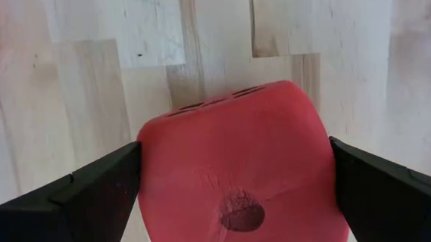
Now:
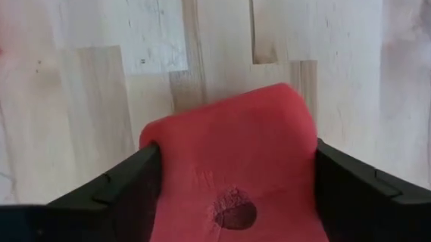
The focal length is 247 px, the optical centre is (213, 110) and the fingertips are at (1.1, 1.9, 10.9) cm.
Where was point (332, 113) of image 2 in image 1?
[335, 106]
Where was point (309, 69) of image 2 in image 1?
[312, 62]
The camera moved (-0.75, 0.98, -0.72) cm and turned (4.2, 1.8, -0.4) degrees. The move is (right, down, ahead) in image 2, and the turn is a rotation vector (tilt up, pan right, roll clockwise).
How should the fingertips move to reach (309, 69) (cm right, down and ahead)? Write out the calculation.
Match in image 1: (312, 62)
Lens distortion: small
Without the rotation = (312, 62) rotated by (-4.2, -1.8, 0.4) degrees = (302, 82)
Parallax in y = 82 - 69 = 13 px
Pixels from centre = 82 - 110 = -28 px
Depth = (focal length * move down - pixels from centre * move ahead) / parallax = (247 * 0.98 - (-28) * (-0.72)) / 13 = (242.06 - 20.16) / 13 = 221.9 / 13 = 17.1 cm
Right of the camera = (x - centre x) * depth / focal length = (309 - 213) * 17.1 / 247 = 6.6 cm
Down from the camera = (y - centre y) * depth / focal length = (69 - 110) * 17.1 / 247 = -2.8 cm
Offset = (right, down, depth) - fingertips = (6.6, -2.8, 17.1) - (1.1, 1.9, 10.9) = (5.5, -4.7, 6.2) cm
Between the fingers? no
